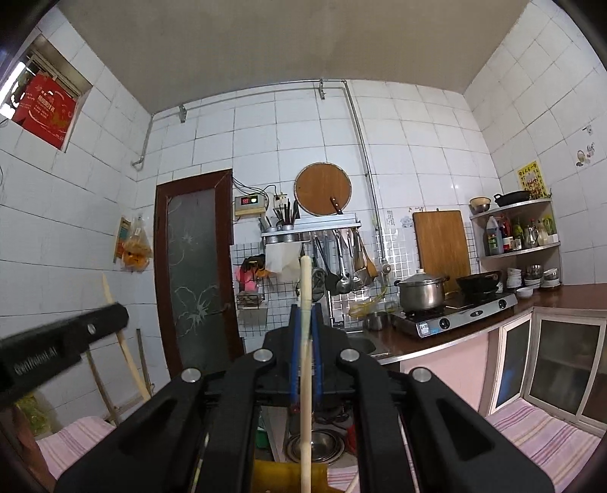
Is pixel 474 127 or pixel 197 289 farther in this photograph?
pixel 474 127

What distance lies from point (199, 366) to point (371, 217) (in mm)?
1576

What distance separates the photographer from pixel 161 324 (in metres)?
1.415

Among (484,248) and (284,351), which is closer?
(284,351)

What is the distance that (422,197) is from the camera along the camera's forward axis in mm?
1493

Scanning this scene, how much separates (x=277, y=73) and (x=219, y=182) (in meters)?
1.028

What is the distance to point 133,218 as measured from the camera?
148.2 centimetres

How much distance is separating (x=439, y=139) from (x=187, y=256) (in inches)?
85.73

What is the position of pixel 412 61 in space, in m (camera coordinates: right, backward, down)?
(0.914, -1.341, -1.591)

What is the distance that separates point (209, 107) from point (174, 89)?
1.238ft

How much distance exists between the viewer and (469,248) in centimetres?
144.2

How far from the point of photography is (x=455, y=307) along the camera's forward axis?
1003 millimetres

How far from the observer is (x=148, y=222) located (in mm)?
1493

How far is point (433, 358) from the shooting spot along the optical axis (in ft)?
2.747

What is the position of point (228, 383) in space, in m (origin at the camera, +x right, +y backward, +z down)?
(-0.024, -0.064, 0.044)

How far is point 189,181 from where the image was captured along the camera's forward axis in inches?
60.33

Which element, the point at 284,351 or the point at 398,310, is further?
the point at 398,310

